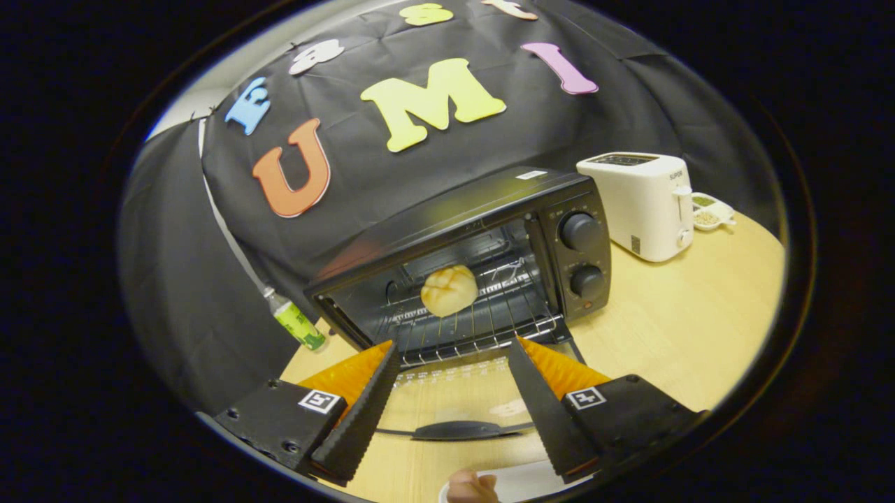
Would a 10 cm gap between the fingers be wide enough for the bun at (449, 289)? yes
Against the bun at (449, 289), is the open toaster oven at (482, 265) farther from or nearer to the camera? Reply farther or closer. farther
